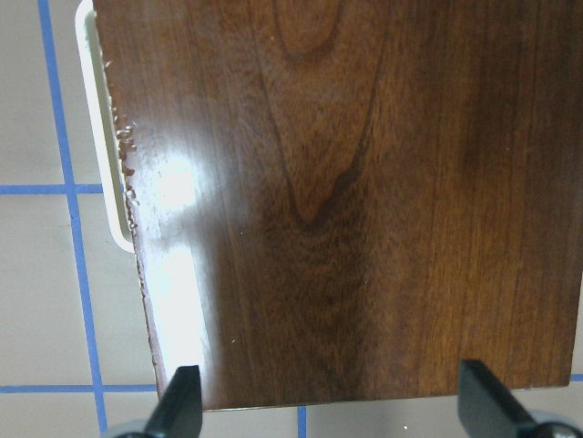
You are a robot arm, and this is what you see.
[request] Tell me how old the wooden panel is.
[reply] I can't tell the panel's age from this photo.
[request] How far apart are the surface at (x=102, y=51) and the spot at (x=101, y=137) in real space, point to point?
[reply] ~3.1 inches
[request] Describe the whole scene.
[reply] A glossy dark brown panel with visible wood grain fills most of the view, with bright reflections on its left side and a rough, chipped left edge. A pale, rounded rim shows along that edge, and the light surface underneath is marked with a grid of blue lines. Two dark gripper fingers show at the bottom.
[request] Need depth of the surface at (x=299, y=367) from the camera.
[reply] ~10.3 inches
[request] Please tell me the depth of the spot at (x=101, y=137) as seen from the camera.
[reply] ~11.1 inches
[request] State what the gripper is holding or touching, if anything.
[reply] The gripper doesn't appear to be holding anything; its dark fingers are apart at the bottom of the view.
